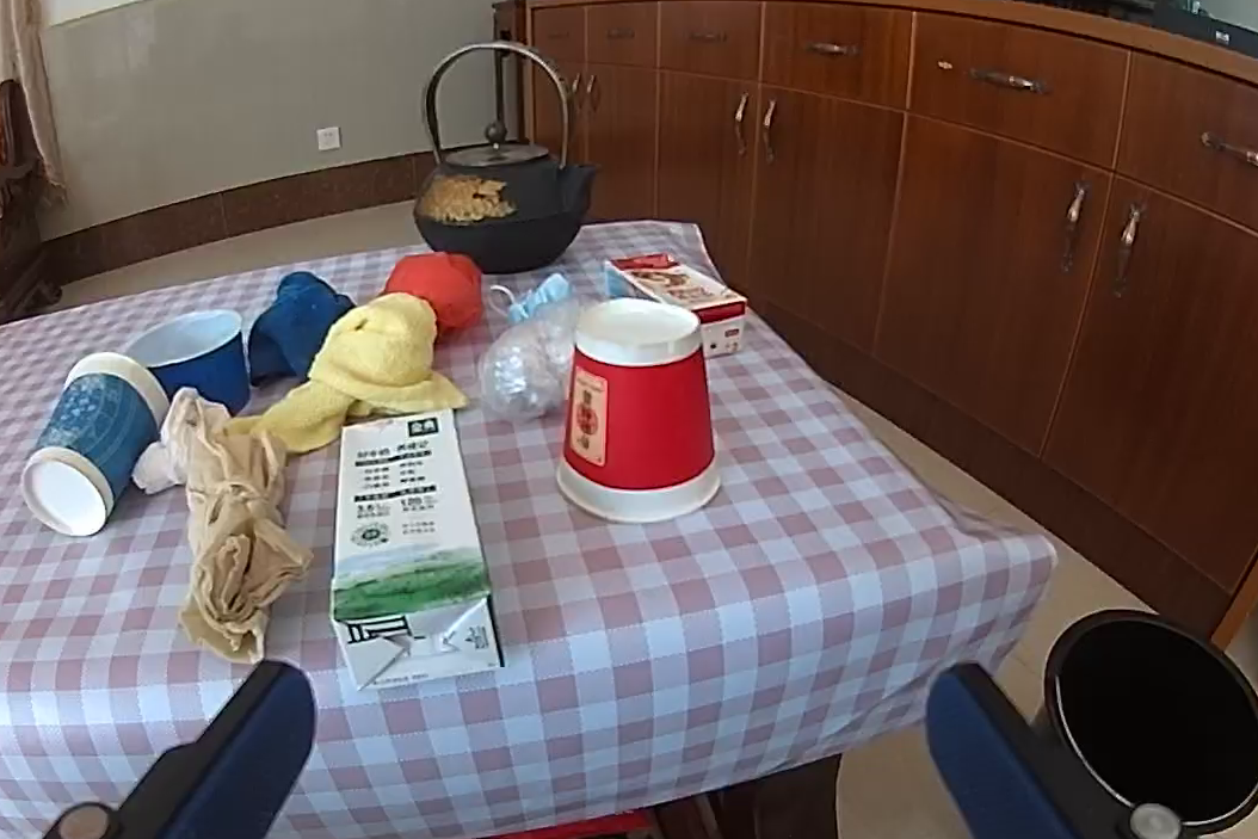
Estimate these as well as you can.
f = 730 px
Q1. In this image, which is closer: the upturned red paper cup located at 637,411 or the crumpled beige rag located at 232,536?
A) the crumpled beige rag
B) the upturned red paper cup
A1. A

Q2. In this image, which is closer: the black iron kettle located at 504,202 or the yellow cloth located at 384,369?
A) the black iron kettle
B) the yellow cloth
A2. B

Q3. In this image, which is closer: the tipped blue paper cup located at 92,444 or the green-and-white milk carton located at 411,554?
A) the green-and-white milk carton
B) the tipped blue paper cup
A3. A

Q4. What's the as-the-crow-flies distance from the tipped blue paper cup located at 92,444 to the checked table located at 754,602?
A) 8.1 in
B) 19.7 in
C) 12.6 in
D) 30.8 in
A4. C

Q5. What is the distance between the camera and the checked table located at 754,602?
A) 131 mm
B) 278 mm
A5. B

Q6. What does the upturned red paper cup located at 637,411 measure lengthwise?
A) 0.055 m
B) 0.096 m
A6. B

